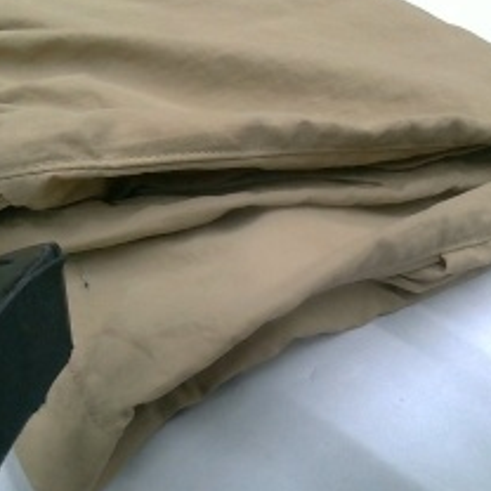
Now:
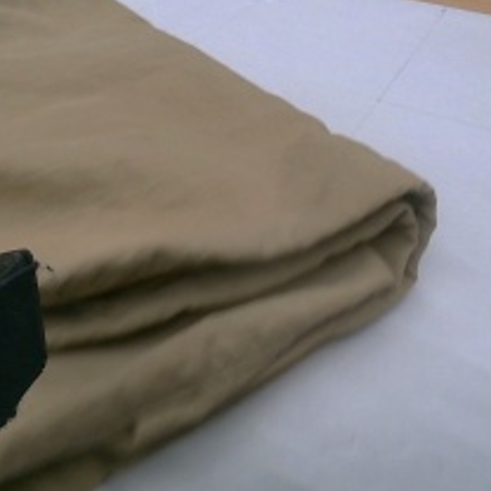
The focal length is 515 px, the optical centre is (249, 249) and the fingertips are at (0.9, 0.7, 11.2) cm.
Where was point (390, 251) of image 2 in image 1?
out of view
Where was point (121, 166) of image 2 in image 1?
[346, 65]
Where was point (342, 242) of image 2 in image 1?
out of view
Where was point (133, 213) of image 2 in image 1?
[362, 104]
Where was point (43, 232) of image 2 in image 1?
[279, 112]
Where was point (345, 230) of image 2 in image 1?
out of view
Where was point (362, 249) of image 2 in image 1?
out of view
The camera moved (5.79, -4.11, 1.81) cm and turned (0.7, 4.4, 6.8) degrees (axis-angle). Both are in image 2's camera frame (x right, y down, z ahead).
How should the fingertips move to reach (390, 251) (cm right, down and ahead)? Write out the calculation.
Match in image 1: out of view, so can't triangulate
Estimated depth ≈ 16.4 cm
Right of the camera = (x − centre x) × depth ÷ focal length = (390 − 249) × 16.4 ÷ 515 = 4.5 cm
Down from the camera = (y − centre y) × depth ÷ focal length = (251 − 249) × 16.4 ÷ 515 = 0.1 cm
From the fingertips = (right, down, depth) − fingertips = (4.5, 0.1, 16.4) − (0.9, 0.7, 11.2) = (3.6, -0.6, 5.2) cm
Is that point where the fingertips would close? no
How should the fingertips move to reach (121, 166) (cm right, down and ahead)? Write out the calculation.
Match in image 1: (346, 65)
Lens distortion: small
Corrected for the turn = (346, 65) rotated by (-0.7, -4.4, -6.8) degrees = (284, 66)
Disparity in x = 284 − 121 = 163 px
Pixels from centre = 284 − 249 = 35 px
Depth = (focal length × move right − pixels from centre × move ahead) ÷ disparity = (515 × 5.79 − 35 × 1.81) ÷ 163 = (2981.85 − 63.35) ÷ 163 = 2918.5 ÷ 163 = 17.9 cm
Right of the camera = (x − centre x) × depth ÷ focal length = (121 − 249) × 17.9 ÷ 515 = -4.4 cm
Down from the camera = (y − centre y) × depth ÷ focal length = (166 − 249) × 17.9 ÷ 515 = -2.9 cm
From the fingertips = (right, down, depth) − fingertips = (-4.4, -2.9, 17.9) − (0.9, 0.7, 11.2) = (-5.3, -3.6, 6.7) cm
Is that point where the fingertips would close? no
